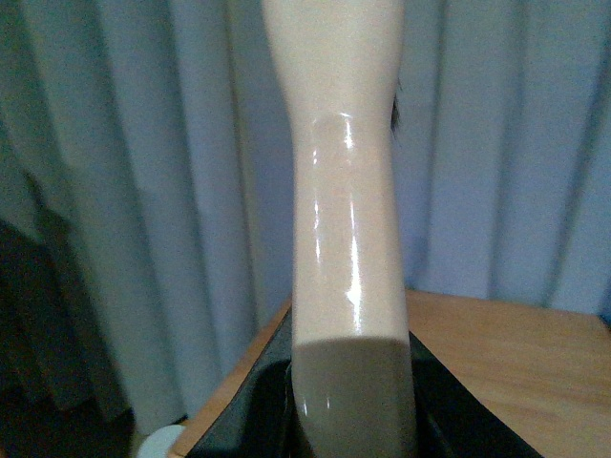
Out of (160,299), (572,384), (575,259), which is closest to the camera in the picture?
(572,384)

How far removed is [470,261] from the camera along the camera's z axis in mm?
637

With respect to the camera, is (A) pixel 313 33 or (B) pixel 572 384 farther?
(B) pixel 572 384

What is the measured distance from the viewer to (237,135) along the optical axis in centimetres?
64.8

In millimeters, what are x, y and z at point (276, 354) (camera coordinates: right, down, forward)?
(-6, 24, 76)

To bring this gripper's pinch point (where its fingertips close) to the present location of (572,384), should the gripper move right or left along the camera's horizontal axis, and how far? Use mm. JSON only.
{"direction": "right", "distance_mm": 331}

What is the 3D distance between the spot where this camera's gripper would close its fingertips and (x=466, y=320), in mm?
576

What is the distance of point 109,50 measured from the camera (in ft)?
1.901

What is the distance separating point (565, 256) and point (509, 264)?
0.081 m

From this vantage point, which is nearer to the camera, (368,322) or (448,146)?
(368,322)

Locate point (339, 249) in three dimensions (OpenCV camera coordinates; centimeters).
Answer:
(0.6, 0.3, 7.3)

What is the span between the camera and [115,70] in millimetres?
591

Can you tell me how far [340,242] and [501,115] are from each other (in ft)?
1.829

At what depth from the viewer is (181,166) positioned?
66.7 centimetres

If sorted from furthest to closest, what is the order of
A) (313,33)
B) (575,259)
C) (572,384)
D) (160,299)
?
(160,299) > (575,259) > (572,384) > (313,33)

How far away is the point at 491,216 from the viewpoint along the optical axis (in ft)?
1.944

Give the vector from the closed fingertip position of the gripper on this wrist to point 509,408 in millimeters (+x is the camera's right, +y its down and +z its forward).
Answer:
(236, 187, 350)

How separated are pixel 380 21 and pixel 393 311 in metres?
0.069

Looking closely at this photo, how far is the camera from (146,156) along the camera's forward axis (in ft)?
2.120

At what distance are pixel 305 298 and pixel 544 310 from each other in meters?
0.680

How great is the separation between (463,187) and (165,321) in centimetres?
62.9

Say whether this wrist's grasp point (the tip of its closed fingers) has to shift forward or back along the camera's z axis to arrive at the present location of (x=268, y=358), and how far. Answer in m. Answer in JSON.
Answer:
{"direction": "back", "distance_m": 0.026}

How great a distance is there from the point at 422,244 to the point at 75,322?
740mm

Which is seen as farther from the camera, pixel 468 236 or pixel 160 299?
pixel 160 299

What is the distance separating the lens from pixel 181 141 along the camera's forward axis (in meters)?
0.655

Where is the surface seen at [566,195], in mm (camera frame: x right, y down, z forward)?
(387, -57, 559)

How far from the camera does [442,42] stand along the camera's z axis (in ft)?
1.693
